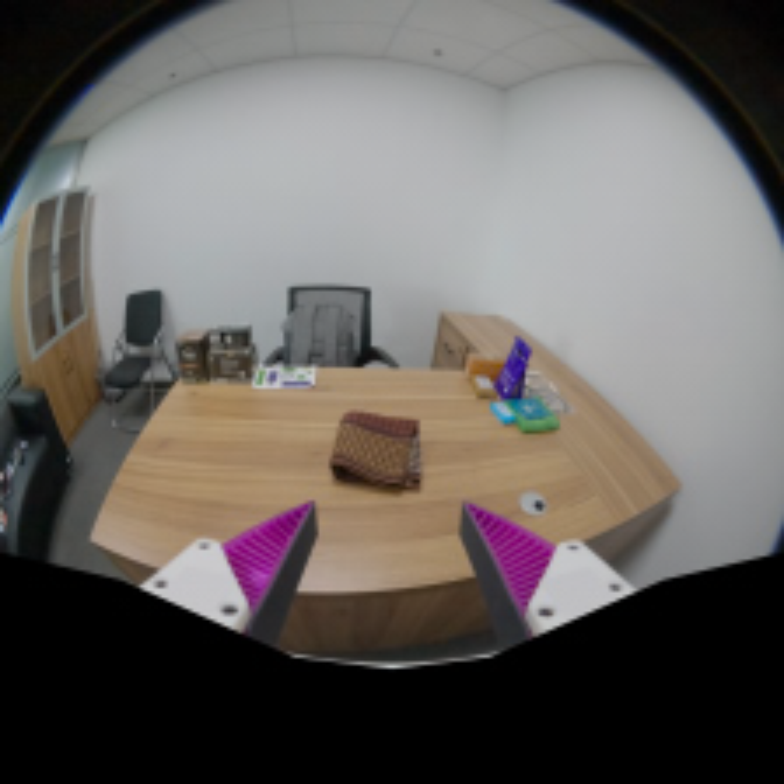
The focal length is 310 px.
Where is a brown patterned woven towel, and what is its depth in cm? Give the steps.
Pixel: (369, 446)
Edges: (334, 449), (418, 449)
Size in pixels = 418 − 334 = 84 px
Actual size ≈ 17.9 cm
Distance = focal length × actual size ÷ size in pixels = 310 × 17.9 ÷ 84 = 66.1 cm
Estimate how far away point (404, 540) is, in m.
0.48
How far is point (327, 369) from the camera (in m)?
0.98
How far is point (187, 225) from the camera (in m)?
1.40
